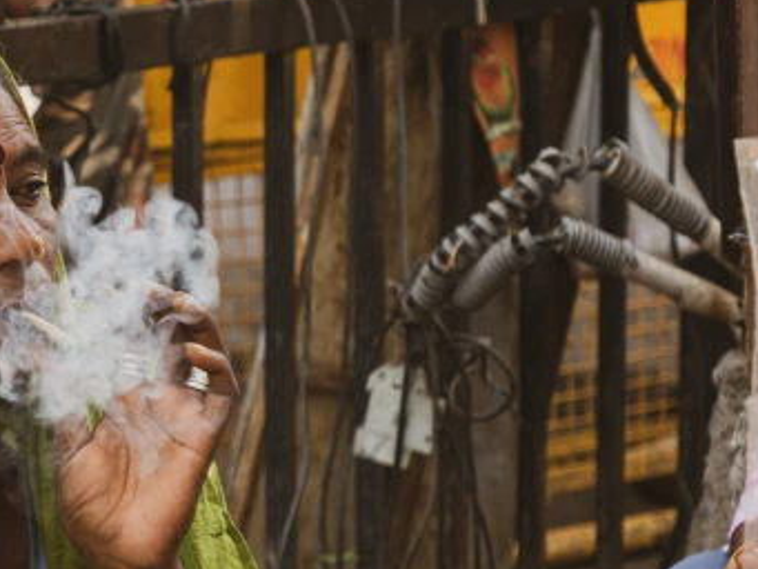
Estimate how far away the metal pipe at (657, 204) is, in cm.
496.5
